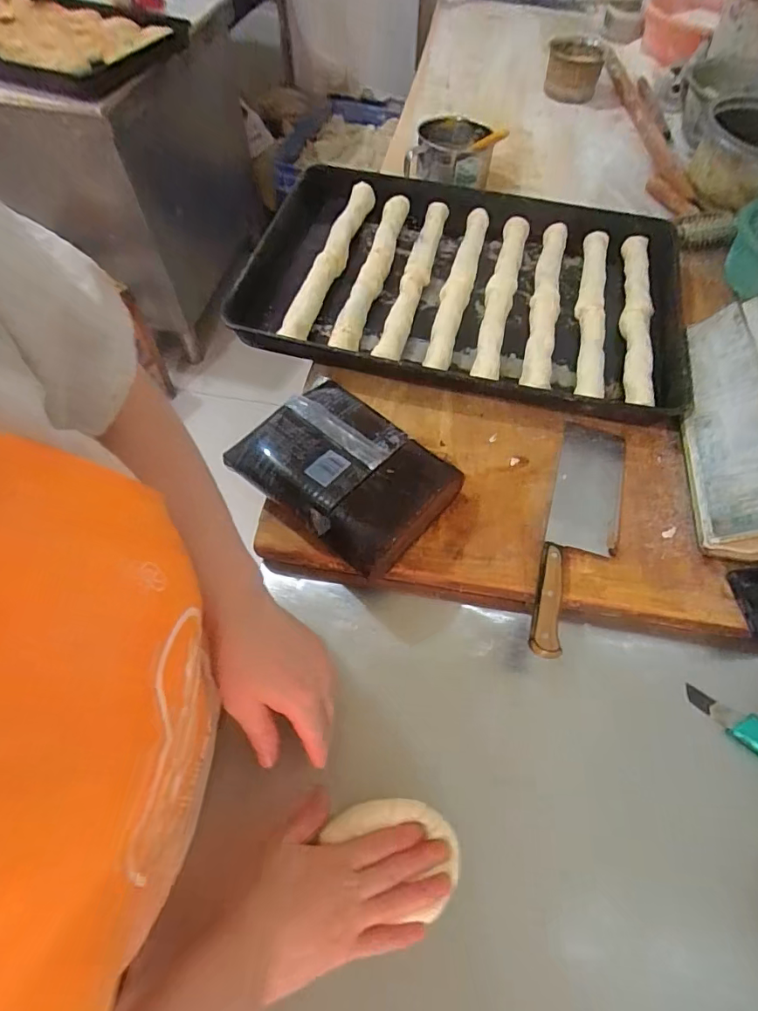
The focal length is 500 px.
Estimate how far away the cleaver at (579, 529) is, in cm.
54.1
